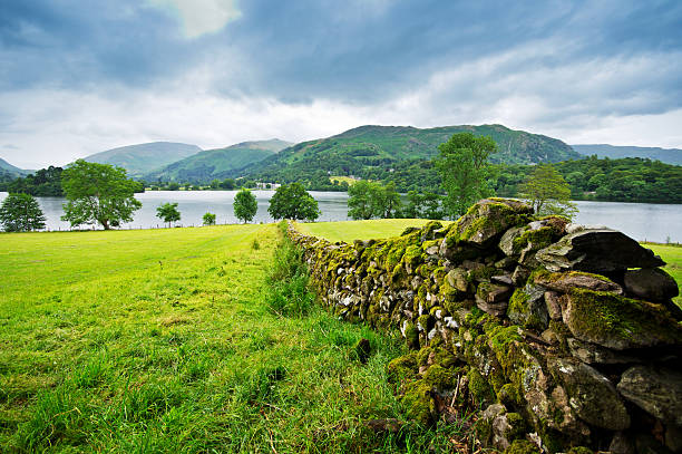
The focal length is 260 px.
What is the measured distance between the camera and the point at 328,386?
266cm

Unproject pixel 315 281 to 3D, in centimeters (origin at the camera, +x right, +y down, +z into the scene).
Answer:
(-65, 141, 675)

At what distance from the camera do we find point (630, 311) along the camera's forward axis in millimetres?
1576

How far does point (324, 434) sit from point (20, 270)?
1729 centimetres

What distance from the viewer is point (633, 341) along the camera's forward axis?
1.49 meters

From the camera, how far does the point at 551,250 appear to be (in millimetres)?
2059

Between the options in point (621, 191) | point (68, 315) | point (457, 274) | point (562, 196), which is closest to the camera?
point (457, 274)

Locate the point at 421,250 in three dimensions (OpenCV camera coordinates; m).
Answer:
(1.14, 0.33, 3.70)

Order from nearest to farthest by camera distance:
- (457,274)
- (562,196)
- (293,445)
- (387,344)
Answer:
1. (293,445)
2. (457,274)
3. (387,344)
4. (562,196)

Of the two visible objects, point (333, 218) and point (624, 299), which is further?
point (333, 218)

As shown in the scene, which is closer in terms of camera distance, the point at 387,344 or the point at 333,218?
the point at 387,344

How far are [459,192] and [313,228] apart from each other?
28.4 meters

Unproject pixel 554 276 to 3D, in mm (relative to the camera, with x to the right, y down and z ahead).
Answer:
(1585, 364, 1947)

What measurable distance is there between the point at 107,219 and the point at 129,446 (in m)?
60.3

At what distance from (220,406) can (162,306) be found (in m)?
4.67

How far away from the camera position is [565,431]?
157 cm

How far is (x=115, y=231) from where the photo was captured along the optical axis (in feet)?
127

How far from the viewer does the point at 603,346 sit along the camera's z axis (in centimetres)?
156

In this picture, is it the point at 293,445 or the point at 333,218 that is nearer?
the point at 293,445

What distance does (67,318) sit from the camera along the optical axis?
542cm

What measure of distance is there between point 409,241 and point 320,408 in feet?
8.41

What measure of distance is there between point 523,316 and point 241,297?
19.9ft

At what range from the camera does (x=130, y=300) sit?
6.55m
